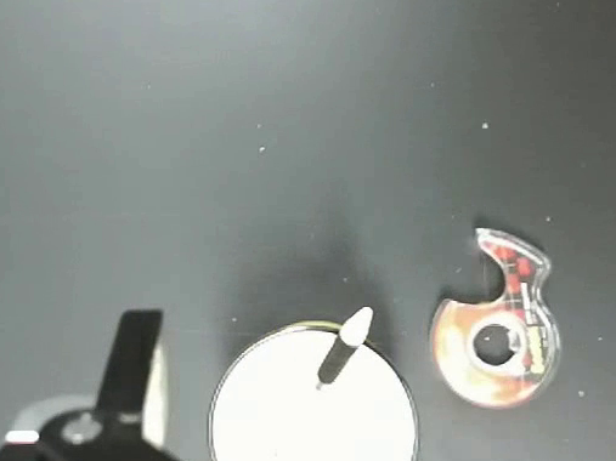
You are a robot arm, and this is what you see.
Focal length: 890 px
Is the pen at pixel (348, 343) nearer to the point the photo was taken from than the point at (188, 0)?
yep
Which is closer to where the photo was taken from, the point at (187, 274) or the point at (263, 396)? Reply in plain English.
Closer: the point at (263, 396)
What's the depth to the point at (452, 140)? (in inches) No need to be exact. Reply in plain English.
Around 19 inches.
What is the depth value of the point at (431, 5)? (in inches) No need to be exact. Reply in plain English.
Roughly 19 inches.
How far back from the lens is the point at (170, 154)? (in inches) No need to be exact. Reply in plain English.
I'd estimate 19 inches.
If you stretched a string from the pen at pixel (348, 343) straight to the point at (323, 319), how long would it be? (in inches) No need to be exact. Reply in plain English.
Around 4 inches.
What's the straight distance from the point at (188, 0) over to the point at (170, 154)? (in inches) No need to be exact. Reply in plain English.
3 inches
Work out how far the point at (323, 319) is from the camera's viewpoint. (in inches) No need to be exact. Reply in plain English.
It's 19 inches away.
